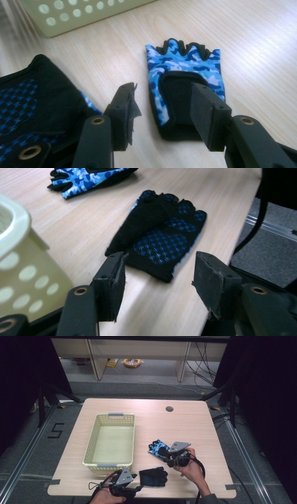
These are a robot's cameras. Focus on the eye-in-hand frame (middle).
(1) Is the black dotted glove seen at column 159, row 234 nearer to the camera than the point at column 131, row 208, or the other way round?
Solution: I'd say the black dotted glove seen at column 159, row 234.
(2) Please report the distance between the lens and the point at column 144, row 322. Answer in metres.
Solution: 0.125 m, roughly.
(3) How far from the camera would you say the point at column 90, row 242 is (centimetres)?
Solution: Its depth is about 16.5 cm.
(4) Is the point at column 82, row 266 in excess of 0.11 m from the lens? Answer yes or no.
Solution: yes
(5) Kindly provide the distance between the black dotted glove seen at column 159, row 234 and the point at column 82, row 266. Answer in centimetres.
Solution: My estimate is 8.4 cm.
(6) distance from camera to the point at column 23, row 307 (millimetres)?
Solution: Looks like 98 mm.
